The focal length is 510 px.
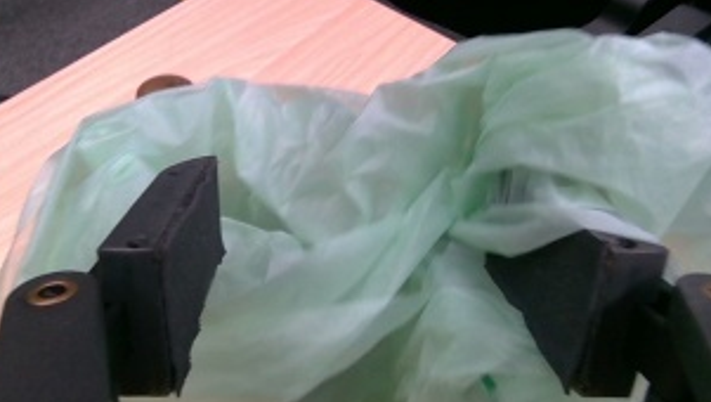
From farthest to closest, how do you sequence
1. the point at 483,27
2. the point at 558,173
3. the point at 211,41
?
the point at 483,27, the point at 211,41, the point at 558,173

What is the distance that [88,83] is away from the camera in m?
0.407

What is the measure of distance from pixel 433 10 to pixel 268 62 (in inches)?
40.75

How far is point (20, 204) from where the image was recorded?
333 millimetres

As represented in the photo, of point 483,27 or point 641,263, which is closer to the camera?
point 641,263

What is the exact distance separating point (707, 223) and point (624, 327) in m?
0.023

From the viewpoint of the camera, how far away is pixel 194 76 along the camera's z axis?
1.424ft

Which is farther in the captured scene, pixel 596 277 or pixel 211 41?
pixel 211 41

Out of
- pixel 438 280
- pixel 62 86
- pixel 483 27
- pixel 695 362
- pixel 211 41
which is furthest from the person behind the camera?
pixel 483 27

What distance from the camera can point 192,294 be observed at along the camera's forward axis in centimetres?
8.1

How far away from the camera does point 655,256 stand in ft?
0.246

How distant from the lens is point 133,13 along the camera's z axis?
1417mm

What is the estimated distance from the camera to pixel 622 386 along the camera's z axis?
79 mm

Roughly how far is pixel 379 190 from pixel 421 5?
137.9cm

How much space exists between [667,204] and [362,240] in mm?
57

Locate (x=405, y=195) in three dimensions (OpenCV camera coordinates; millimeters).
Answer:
(10, -1, 112)

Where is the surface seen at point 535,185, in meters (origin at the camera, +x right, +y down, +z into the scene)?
(0.030, -0.003, 0.090)

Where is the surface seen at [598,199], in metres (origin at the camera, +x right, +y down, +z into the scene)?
(0.039, 0.000, 0.086)

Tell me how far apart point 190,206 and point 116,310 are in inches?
0.77

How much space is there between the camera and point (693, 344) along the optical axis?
0.210ft

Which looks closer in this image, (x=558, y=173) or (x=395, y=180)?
(x=558, y=173)

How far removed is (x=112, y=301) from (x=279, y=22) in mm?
472

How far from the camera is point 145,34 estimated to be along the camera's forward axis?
453 millimetres
